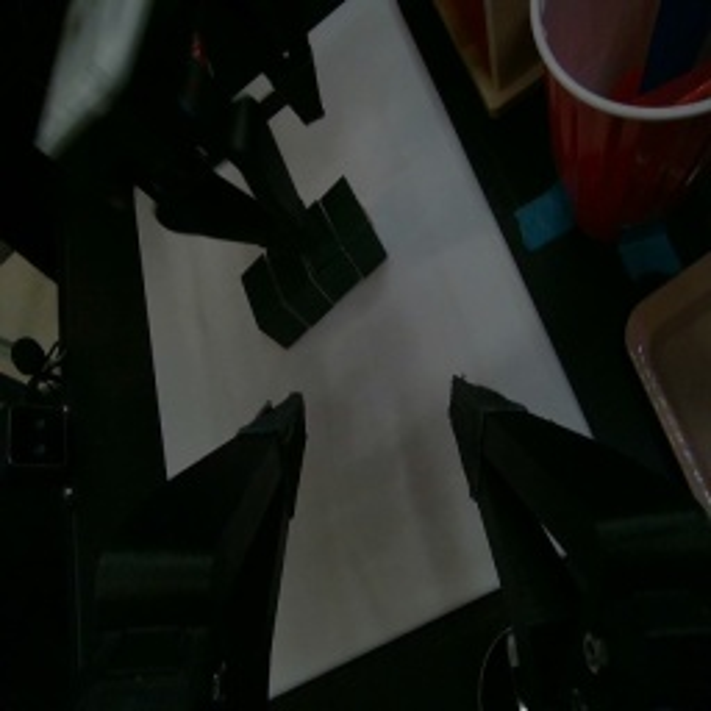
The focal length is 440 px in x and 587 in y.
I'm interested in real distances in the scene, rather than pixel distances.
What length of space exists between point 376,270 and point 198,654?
25.6 cm

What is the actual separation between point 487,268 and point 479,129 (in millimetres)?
83

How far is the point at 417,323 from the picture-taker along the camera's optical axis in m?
0.285

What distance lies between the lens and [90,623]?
0.336 m

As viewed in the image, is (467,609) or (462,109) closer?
(467,609)

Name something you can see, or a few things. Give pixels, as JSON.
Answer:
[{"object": "cup", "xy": [626, 101]}]

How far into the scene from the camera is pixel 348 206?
282 mm

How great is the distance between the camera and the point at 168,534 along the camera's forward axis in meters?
0.075

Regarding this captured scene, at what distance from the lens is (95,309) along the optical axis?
0.427 meters

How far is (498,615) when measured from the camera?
0.224 metres

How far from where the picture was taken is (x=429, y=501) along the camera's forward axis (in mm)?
253

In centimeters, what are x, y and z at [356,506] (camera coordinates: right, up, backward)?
(0.1, -6.9, -26.9)

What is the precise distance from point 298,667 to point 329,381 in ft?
0.437

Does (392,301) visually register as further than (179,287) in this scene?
No

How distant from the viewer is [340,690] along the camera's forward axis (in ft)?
0.803

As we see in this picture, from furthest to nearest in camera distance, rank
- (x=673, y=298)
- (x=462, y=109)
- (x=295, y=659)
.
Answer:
(x=462, y=109) → (x=295, y=659) → (x=673, y=298)

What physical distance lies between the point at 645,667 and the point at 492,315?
0.215 metres

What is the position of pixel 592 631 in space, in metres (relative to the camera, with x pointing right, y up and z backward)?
(0.041, -0.036, -0.075)
